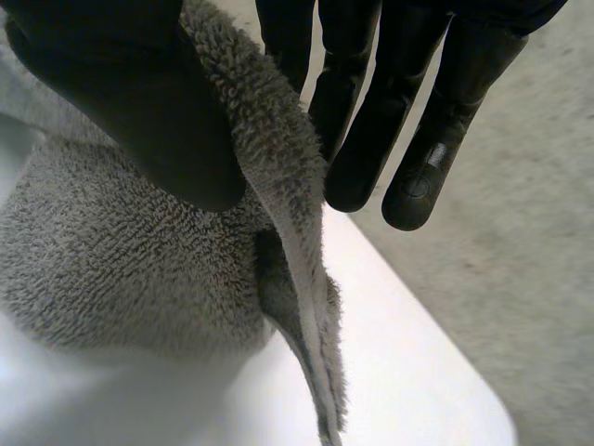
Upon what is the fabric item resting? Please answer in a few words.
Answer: On a white surface
Is the white table at column 390, row 372 nearer than 33 cm to the camera or not?
Answer: no
Guess how far the spot at pixel column 565, row 329 is from the lens. (in cm)
Answer: 56 cm
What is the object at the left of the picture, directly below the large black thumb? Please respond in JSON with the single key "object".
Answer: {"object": "towel"}
What depth would a depth sensor at the camera report for the spot at pixel column 350, row 291? (in cm)
Answer: 54 cm
What distance separates the spot at pixel column 447, row 334 from the camera? (in cm)
Answer: 64 cm
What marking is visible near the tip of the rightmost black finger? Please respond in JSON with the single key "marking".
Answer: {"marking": "a small circular outline"}
